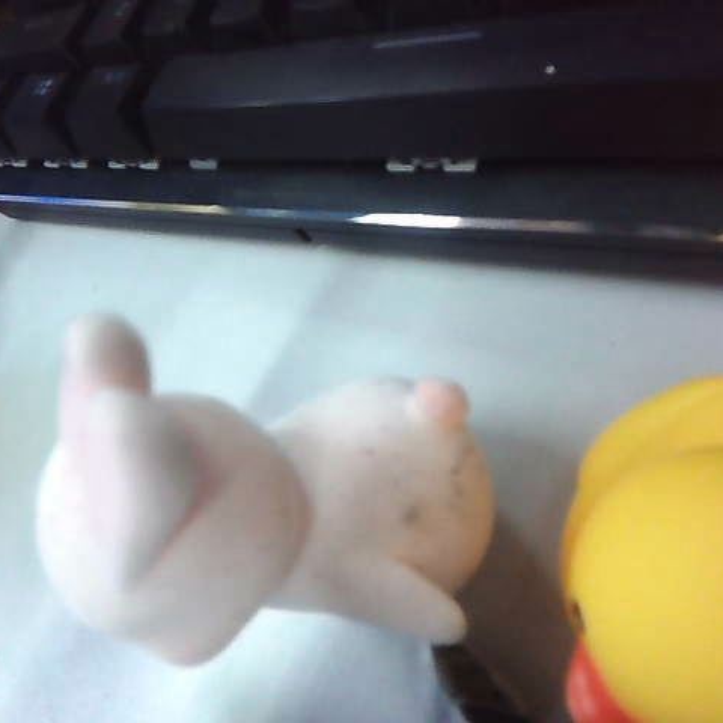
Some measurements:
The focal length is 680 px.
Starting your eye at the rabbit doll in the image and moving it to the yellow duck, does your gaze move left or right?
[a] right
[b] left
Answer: a
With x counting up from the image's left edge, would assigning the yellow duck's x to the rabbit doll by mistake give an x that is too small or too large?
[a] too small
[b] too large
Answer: b
